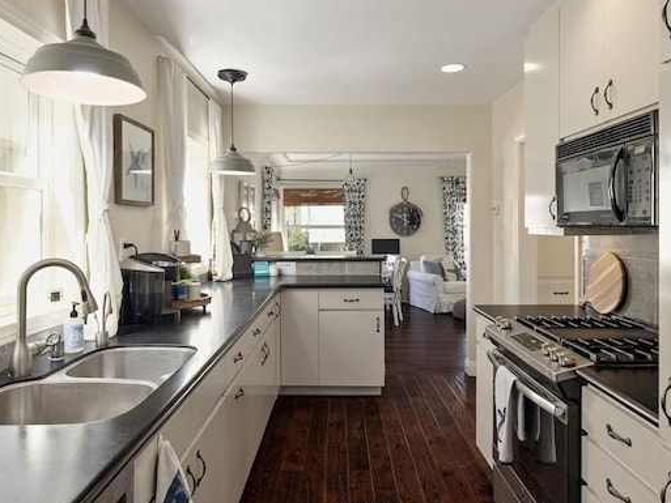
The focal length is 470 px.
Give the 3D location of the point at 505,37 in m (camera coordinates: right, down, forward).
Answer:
(1.01, -1.27, 2.81)

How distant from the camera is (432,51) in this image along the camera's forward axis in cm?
303

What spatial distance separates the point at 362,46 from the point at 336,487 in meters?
2.54

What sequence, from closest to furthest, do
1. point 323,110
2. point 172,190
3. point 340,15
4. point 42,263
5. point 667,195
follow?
1. point 667,195
2. point 42,263
3. point 340,15
4. point 172,190
5. point 323,110

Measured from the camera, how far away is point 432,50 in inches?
118

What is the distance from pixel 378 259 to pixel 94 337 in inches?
114

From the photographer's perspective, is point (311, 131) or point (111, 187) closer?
point (111, 187)

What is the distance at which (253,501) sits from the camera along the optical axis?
2.33m

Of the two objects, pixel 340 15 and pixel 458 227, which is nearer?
pixel 340 15

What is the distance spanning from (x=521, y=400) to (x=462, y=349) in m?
3.49

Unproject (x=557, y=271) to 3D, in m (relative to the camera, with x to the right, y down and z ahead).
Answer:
(1.80, 0.16, 3.87)

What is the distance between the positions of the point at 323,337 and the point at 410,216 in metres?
5.43

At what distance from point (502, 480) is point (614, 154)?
1.48 metres

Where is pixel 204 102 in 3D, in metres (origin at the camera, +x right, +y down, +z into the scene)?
(-1.05, -1.20, 3.78)

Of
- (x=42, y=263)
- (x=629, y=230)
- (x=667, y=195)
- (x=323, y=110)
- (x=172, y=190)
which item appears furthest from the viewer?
(x=323, y=110)

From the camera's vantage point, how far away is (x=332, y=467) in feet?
8.76

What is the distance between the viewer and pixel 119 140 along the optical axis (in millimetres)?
2295

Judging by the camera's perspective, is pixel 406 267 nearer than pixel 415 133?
No

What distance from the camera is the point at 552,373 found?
154 cm

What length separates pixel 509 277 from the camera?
396 centimetres

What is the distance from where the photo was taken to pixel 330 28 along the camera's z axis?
2622 mm

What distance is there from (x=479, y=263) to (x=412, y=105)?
1553 millimetres

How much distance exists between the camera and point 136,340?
6.31 ft
